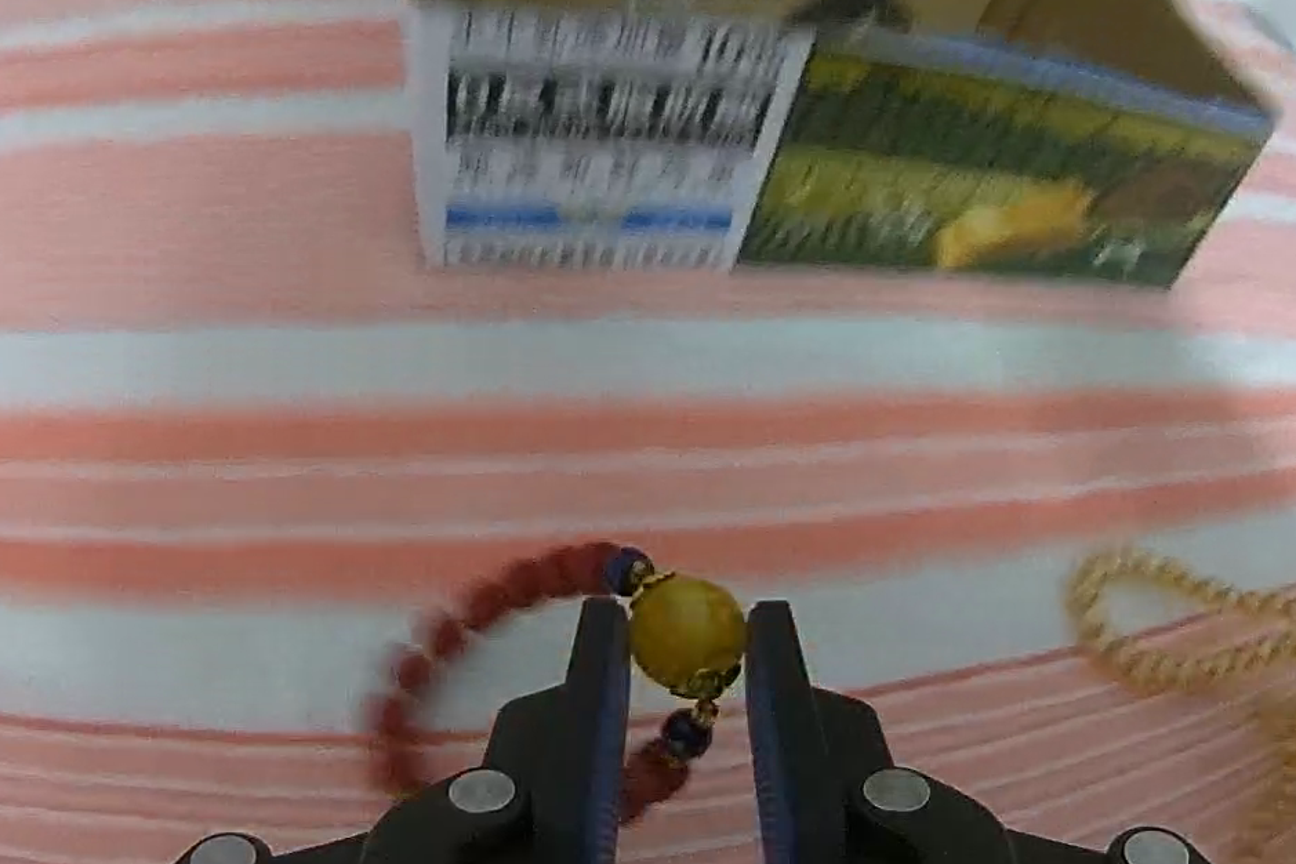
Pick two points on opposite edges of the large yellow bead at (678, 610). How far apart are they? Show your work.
Real span ≈ 1.4 cm
Endpoints: (666, 577), (702, 672)
Apparent span = √((702 - 666)² + (672 - 577)²) = 102 px
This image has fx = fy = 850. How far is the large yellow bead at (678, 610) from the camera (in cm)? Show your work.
Distance = focal length · real span / apparent span = 850 · 1.4 / 102 = 11.7 cm
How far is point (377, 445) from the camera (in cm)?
18.6
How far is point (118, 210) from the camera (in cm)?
21.2
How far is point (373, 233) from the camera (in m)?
0.226
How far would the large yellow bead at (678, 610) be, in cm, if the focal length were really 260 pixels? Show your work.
Distance = focal length · real span / apparent span = 260 · 1.4 / 102 = 3.6 cm
